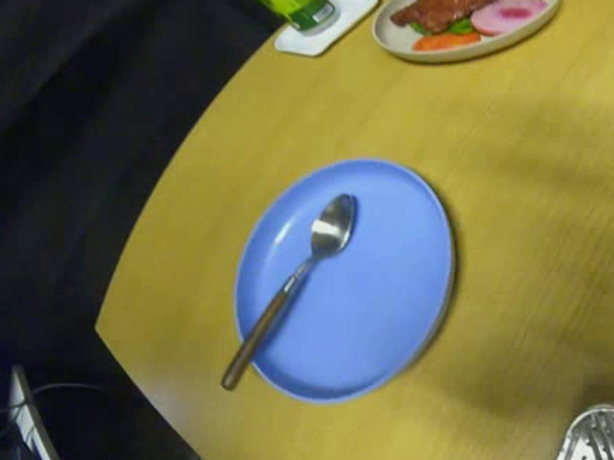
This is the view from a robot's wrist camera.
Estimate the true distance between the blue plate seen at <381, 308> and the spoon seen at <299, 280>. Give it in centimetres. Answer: The distance is about 8.4 cm.
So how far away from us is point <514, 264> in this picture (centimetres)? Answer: I'd estimate 28.9 cm.
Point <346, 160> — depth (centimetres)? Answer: Maybe 39.1 cm.
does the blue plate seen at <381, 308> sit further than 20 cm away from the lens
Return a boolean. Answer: True
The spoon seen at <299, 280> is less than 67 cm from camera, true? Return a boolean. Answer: True
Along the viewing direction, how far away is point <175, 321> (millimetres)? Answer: 511 mm, roughly.
